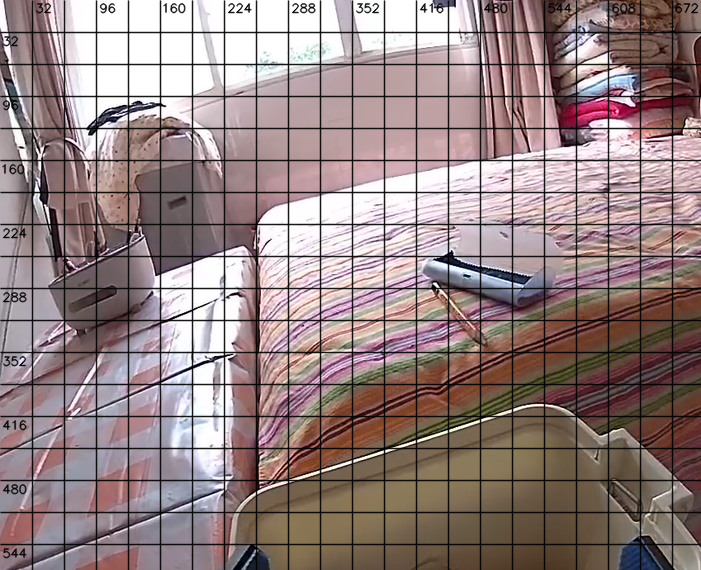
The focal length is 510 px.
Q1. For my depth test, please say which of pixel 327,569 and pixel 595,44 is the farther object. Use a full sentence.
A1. As for pixel 327,569 and pixel 595,44, the farther away is pixel 595,44.

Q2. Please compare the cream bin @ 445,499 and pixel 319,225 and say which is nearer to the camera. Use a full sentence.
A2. In the depth comparison of the cream bin @ 445,499 and pixel 319,225, the closer one is the cream bin @ 445,499.

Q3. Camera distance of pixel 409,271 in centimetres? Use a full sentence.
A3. Relative to the camera, pixel 409,271 sits at a depth of 61.4 cm.

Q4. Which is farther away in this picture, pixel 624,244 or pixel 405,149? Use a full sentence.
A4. Measured from the camera, the farther of pixel 624,244 and pixel 405,149 is pixel 405,149.

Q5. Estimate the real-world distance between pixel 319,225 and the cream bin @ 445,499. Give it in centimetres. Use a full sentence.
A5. The vector from pixel 319,225 to the cream bin @ 445,499 has a length of 88.2 cm.

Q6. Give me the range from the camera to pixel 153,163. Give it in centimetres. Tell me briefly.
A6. Measured from the camera, pixel 153,163 is 211.2 cm away.

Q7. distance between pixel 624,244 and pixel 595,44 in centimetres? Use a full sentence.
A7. Taking depth into account, pixel 624,244 and pixel 595,44 are 218.1 cm apart.

